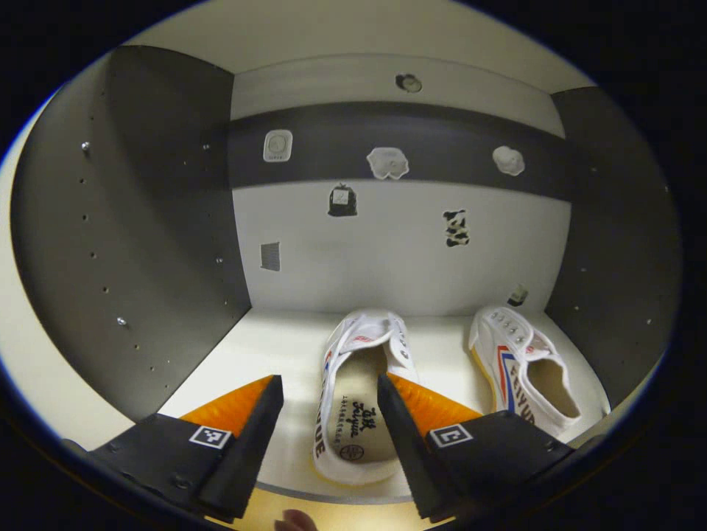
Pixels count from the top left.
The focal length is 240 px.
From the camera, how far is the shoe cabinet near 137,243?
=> 129 millimetres, roughly.
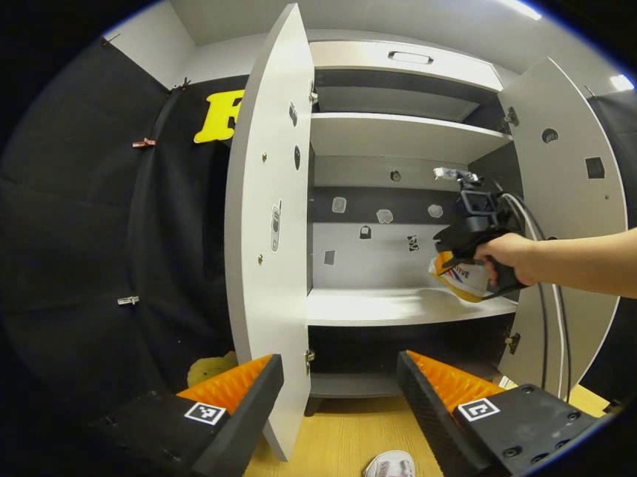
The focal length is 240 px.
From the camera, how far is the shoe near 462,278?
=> 392 millimetres, roughly.
